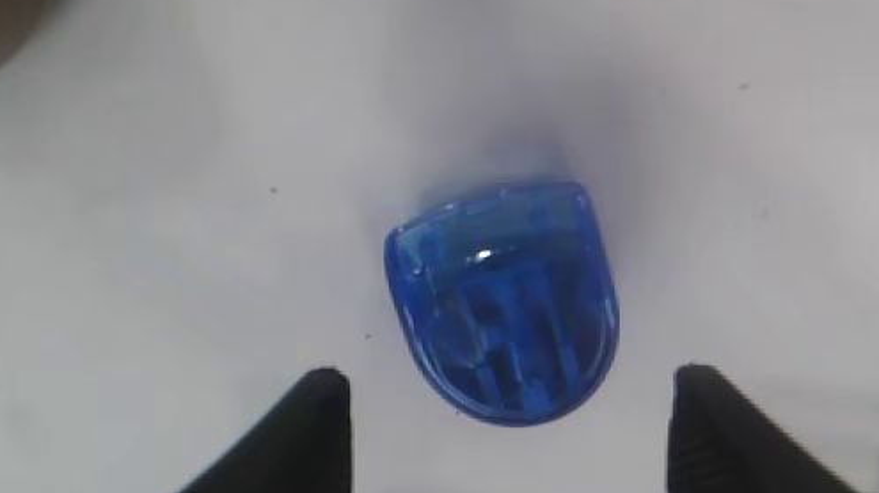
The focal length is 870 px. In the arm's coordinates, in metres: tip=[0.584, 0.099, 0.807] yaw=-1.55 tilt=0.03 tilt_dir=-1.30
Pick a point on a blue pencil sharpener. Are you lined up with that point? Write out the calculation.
Blue pencil sharpener: pixel (501, 286)
Going straight down, the gripper lands at: (507, 334)
Error right in the picture ≈ -0.001 m
Error up in the picture ≈ 0.008 m
Picture right, in the arm's axes = (cos(yaw), sin(yaw)) = (cos(-1.55), sin(-1.55)) = (0.021, -1.000)
Picture up, in the arm's axes = (-sin(yaw), cos(yaw)) = (1.000, 0.021)
Move = error right × picture right + error up × picture up = -0.001 × (0.021, -1.000) + 0.008 × (1.000, 0.021) = (0.008, 0.001) m
Goal = tip + move = (0.584, 0.099) + (0.008, 0.001) = (0.592, 0.100) m
Length of the move = √(0.008² + 0.001²) = 0.008 m
Lined up (within 0.02 m)? 0.008 < 0.02, so yes
